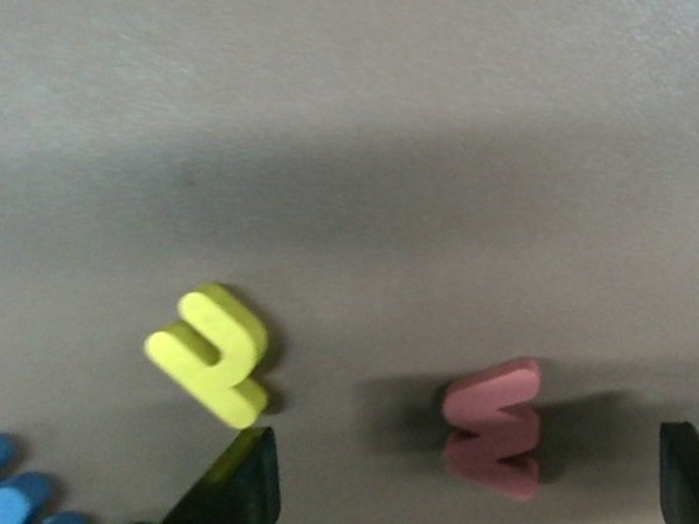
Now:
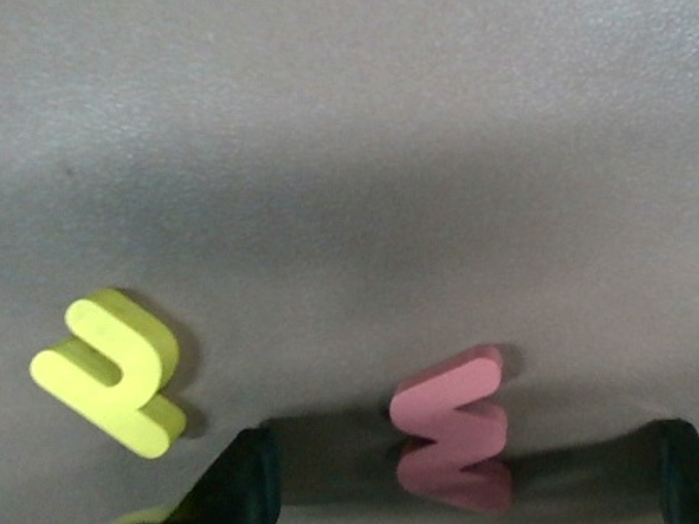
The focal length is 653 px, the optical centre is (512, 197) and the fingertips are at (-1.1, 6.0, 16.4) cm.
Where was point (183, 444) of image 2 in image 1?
[264, 419]
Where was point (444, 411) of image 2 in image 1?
[488, 411]
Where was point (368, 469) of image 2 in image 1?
[419, 450]
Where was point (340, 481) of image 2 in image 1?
[394, 457]
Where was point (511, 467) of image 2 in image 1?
[540, 460]
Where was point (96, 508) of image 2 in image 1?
[186, 466]
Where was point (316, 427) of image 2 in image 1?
[379, 411]
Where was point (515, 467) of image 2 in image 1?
[543, 458]
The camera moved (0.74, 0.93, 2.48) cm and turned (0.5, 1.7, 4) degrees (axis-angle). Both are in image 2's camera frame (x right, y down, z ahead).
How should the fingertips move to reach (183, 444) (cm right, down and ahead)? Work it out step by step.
Same point in image 1: (264, 419)
Lens distortion: small
With the camera's turn undone = (264, 419) rotated by (-0.5, -1.7, -4) degrees = (257, 446)
Shift in x = 257 - 183 = 74 px
Pixels from centre = 257 - 512 = -255 px
Depth = (focal length × move right - pixels from centre × move ahead) / shift = (653 × 0.74 - (-255) × 2.48) / 74 = (483.22 - (-632.4)) / 74 = 1115.62 / 74 = 15.1 cm
Right of the camera = (x - centre x) × depth / focal length = (183 - 512) × 15.1 / 653 = -7.6 cm
Down from the camera = (y - centre y) × depth / focal length = (444 - 197) × 15.1 / 653 = 5.7 cm
From the fingertips = (right, down, depth) - fingertips = (-7.6, 5.7, 15.1) - (-1.1, 6.0, 16.4) = (-6.5, -0.3, -1.3) cm
Is that point where the fingertips would close? no
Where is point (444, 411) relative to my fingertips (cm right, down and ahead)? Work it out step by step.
Same point in image 1: (488, 411)
Lens distortion: small
With the camera's turn undone = (488, 411) rotated by (-0.5, -1.7, -4) degrees = (484, 419)
Shift in x = 484 - 444 = 40 px
Pixels from centre = 484 - 512 = -28 px
Depth = (focal length × move right - pixels from centre × move ahead) / shift = (653 × 0.74 - (-28) × 2.48) / 40 = (483.22 - (-69.44)) / 40 = 552.66 / 40 = 13.8 cm
Right of the camera = (x - centre x) × depth / focal length = (444 - 512) × 13.8 / 653 = -1.4 cm
Down from the camera = (y - centre y) × depth / focal length = (411 - 197) × 13.8 / 653 = 4.5 cm
From the fingertips = (right, down, depth) - fingertips = (-1.4, 4.5, 13.8) - (-1.1, 6.0, 16.4) = (-0.3, -1.5, -2.6) cm
Is that point where the fingertips would close? maybe
